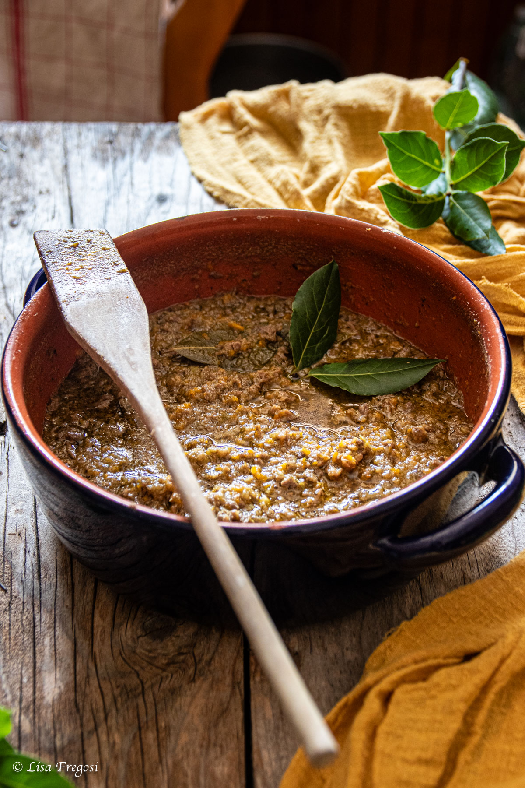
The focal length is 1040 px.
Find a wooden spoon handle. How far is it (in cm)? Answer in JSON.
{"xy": [240, 592], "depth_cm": 38.6}
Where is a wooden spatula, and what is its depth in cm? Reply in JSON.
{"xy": [129, 363], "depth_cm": 47.0}
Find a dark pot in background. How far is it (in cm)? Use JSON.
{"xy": [271, 63], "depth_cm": 130.3}
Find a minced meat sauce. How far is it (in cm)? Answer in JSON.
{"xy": [257, 417], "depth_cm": 52.1}
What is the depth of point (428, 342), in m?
0.563
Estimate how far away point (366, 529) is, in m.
0.421
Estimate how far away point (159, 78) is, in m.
1.163
